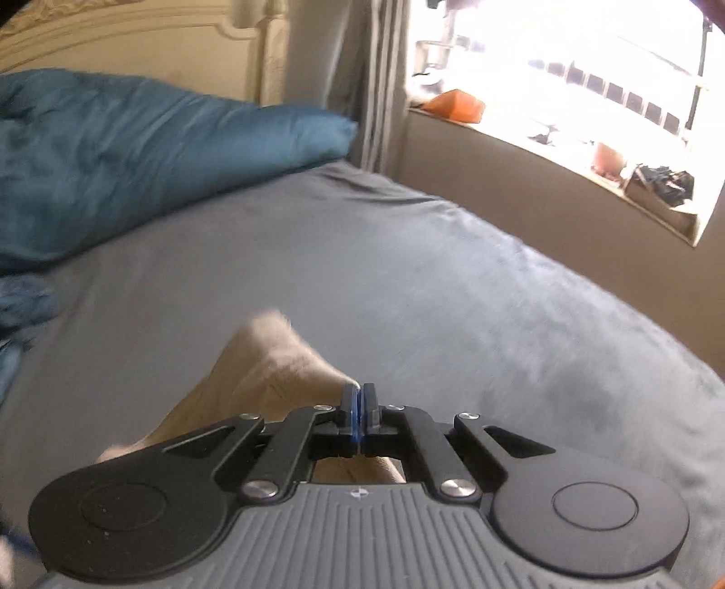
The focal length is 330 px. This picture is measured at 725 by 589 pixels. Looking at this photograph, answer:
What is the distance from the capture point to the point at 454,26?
1370mm

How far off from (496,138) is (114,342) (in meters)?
1.406

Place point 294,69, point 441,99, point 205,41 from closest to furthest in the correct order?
point 205,41 → point 294,69 → point 441,99

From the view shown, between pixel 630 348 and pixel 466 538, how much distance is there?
68.2cm

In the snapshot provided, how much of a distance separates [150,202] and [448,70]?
5.742 feet

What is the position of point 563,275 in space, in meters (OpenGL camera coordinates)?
(0.458, 0.066, -0.644)

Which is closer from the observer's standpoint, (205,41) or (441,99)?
(205,41)

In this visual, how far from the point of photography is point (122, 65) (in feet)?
2.106

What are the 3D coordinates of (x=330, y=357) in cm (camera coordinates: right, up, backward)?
(-3.2, -6.0, -37.8)

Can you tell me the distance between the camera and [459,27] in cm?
138.0

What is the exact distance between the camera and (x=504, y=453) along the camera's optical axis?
0.215ft

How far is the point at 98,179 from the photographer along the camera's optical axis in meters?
0.465

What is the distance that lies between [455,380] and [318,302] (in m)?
0.206

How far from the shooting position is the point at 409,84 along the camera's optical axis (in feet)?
3.981

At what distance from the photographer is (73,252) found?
44.8cm

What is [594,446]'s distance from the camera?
1.059ft

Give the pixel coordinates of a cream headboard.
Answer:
(135,32)

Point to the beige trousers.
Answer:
(271, 376)

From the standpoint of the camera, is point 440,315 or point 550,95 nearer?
point 440,315

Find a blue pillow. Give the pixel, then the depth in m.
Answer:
[135,150], 0.522 m
